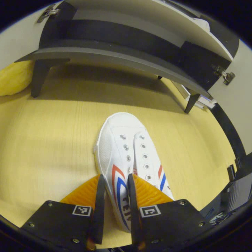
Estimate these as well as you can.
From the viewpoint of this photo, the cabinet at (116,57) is 14 centimeters away.
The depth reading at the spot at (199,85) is 28 centimeters.
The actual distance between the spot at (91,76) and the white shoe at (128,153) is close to 26 centimeters.
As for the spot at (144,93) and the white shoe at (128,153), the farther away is the spot at (144,93).
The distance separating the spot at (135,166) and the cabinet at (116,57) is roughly 18 centimeters.
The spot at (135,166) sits 14 centimeters from the camera.
